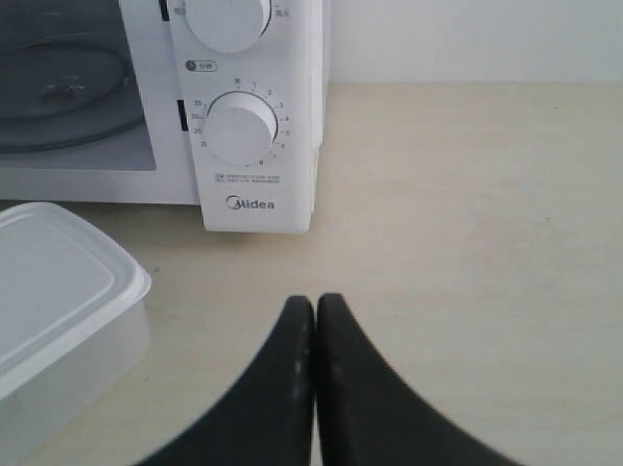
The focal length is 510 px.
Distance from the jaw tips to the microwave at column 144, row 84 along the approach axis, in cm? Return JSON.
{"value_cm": 26.3}

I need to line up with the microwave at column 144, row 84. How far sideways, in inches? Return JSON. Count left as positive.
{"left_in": 4.5}

